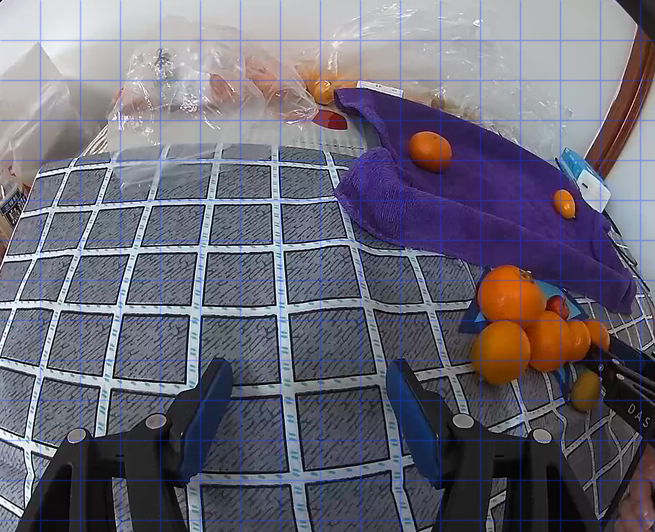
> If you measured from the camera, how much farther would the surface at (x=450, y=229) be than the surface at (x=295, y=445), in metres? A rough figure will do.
0.07
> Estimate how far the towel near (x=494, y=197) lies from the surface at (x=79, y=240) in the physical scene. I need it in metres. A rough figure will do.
0.35
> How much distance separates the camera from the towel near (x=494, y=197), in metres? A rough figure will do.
0.25
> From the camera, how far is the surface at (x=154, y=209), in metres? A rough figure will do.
0.16
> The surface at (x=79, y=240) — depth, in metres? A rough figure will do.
0.13
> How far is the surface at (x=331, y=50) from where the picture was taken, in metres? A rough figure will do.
0.30
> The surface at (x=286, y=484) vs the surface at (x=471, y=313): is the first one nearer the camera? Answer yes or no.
yes
